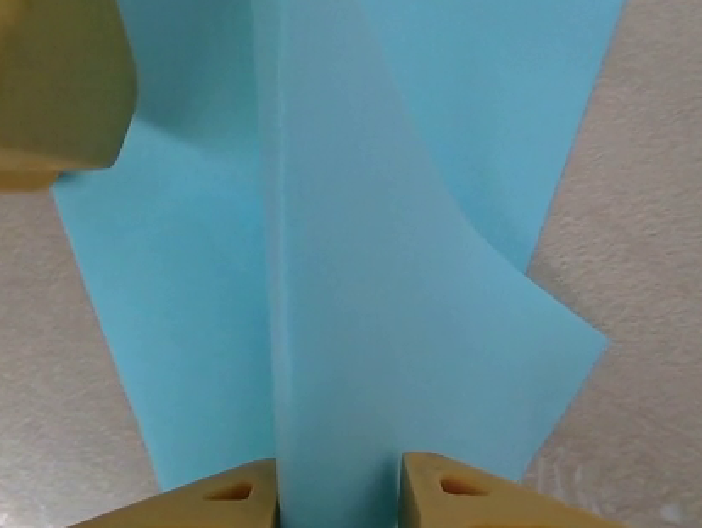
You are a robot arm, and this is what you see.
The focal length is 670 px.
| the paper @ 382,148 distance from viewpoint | 11.4 cm |
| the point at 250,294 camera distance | 11.8 cm |
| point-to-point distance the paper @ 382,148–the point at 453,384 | 4.1 cm |
